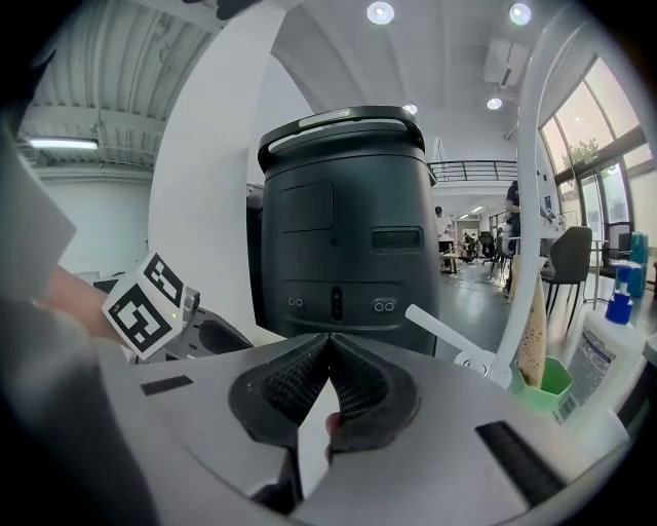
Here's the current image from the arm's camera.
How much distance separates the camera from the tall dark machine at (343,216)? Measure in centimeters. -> 36.4cm
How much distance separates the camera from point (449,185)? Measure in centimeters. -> 397.4cm
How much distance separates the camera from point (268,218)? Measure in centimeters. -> 44.7cm
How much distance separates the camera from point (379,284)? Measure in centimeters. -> 35.6cm
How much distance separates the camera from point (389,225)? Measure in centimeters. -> 34.4cm
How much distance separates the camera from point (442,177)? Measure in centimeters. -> 414.8cm
